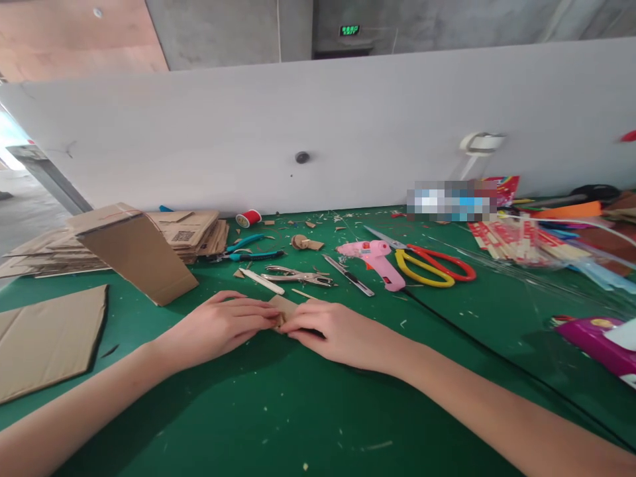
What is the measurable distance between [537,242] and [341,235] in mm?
342

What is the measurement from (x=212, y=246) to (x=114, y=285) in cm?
20.3

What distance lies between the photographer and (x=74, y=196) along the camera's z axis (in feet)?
1.38

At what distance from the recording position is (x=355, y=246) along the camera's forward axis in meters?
0.38

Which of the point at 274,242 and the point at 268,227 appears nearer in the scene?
the point at 274,242

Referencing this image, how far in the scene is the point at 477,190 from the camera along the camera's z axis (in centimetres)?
64.5

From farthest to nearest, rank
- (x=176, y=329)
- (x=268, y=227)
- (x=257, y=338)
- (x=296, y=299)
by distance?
(x=268, y=227)
(x=296, y=299)
(x=257, y=338)
(x=176, y=329)

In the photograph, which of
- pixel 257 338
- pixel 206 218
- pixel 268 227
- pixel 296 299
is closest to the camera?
pixel 257 338

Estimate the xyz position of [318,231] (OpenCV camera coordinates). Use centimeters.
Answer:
(-0.2, -2.3, 53.3)

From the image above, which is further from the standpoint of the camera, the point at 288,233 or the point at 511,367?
the point at 288,233

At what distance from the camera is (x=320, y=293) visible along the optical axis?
348 mm

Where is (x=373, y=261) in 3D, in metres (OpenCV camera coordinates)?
(0.085, 0.050, 0.359)

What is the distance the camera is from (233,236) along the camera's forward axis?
483mm

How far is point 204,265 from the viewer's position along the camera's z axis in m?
0.39

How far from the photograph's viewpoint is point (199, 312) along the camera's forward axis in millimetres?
231

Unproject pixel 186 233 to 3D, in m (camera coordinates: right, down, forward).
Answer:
(-0.266, -0.012, 0.378)

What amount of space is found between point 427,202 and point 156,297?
691mm

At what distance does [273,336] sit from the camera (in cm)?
26.9

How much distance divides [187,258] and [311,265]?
25.5 centimetres

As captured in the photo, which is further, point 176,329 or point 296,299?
point 296,299

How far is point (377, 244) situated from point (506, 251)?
289 mm

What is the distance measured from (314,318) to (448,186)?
1.991 feet

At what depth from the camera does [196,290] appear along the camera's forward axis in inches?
13.04
